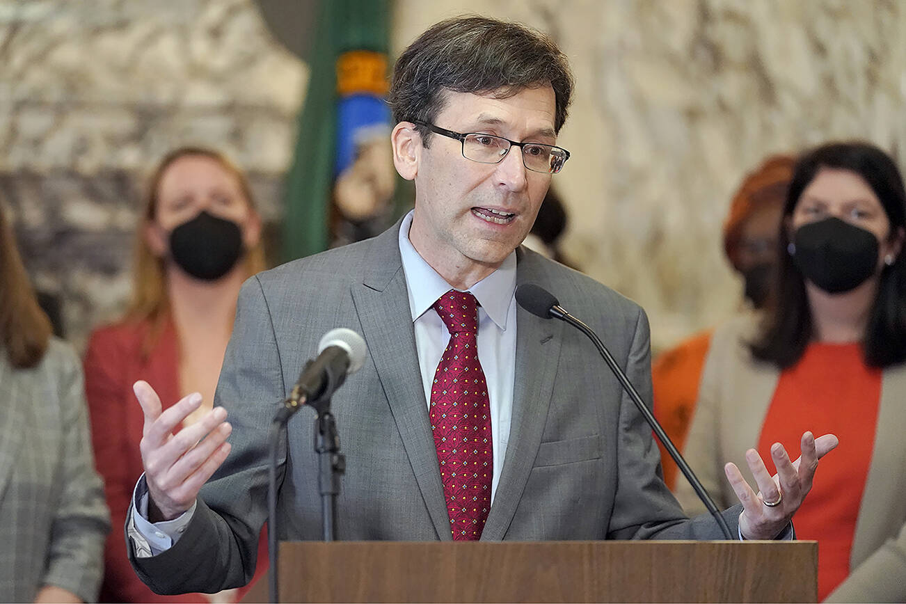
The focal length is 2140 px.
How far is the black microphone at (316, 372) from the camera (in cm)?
299.0
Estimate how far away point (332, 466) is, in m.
3.03
